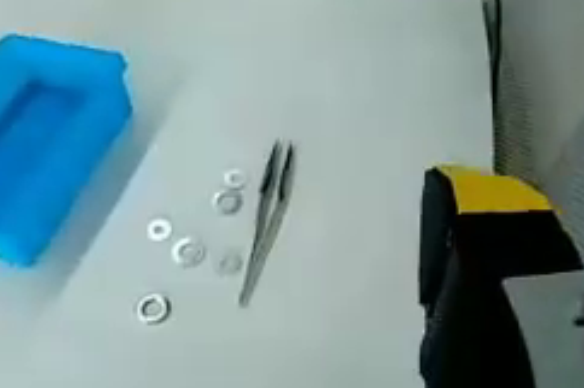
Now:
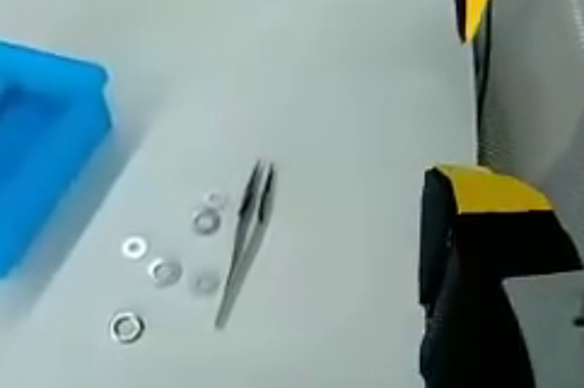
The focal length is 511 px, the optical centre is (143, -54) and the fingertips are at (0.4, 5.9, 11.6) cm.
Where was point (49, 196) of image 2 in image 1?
[73, 184]
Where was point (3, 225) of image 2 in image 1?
[29, 214]
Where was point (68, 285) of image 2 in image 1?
[95, 269]
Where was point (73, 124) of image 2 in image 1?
[94, 113]
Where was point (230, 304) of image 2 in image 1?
[253, 282]
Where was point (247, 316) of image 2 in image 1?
[270, 295]
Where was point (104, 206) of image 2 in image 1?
[128, 190]
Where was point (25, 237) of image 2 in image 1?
[51, 225]
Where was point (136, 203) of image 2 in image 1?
[159, 186]
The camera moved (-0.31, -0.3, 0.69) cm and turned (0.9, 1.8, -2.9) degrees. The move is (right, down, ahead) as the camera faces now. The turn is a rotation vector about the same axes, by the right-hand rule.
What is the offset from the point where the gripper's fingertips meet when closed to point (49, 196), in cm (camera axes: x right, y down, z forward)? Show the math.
In image 1: (73, 184)
Lens distortion: too large to triangulate
Depth ≈ 30.2 cm
Right of the camera ≈ -6.1 cm
Down from the camera ≈ 16.3 cm
From the fingertips = (right, down, depth) - fingertips = (-6.1, 16.3, 30.2) - (0.4, 5.9, 11.6) = (-6.5, 10.4, 18.6) cm
Between the fingers? no
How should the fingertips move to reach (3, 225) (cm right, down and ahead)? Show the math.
In image 1: (29, 214)
Lens distortion: too large to triangulate
Depth ≈ 25.8 cm
Right of the camera ≈ -8.1 cm
Down from the camera ≈ 16.2 cm
From the fingertips = (right, down, depth) - fingertips = (-8.1, 16.2, 25.8) - (0.4, 5.9, 11.6) = (-8.5, 10.3, 14.2) cm
Between the fingers? no
